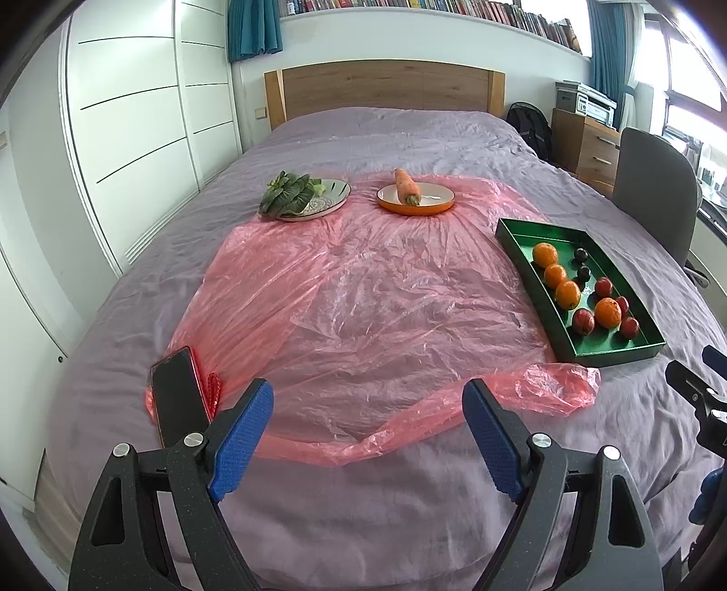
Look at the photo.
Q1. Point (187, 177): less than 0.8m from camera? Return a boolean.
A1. False

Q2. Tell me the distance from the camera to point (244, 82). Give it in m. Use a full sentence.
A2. The distance between the camera and point (244, 82) comes out to 1.317m.

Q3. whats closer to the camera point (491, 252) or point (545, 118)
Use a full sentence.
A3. Between point (491, 252) and point (545, 118), the one more in the foreground is point (491, 252).

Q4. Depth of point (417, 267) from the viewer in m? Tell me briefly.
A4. The depth of point (417, 267) is 0.390m.

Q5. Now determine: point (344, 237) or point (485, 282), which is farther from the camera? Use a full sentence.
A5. Of point (344, 237) and point (485, 282), the one with the larger depth is point (344, 237).

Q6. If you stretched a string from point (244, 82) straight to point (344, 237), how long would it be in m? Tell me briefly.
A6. Measured in 3D, the distance from point (244, 82) to point (344, 237) is 1.832m.

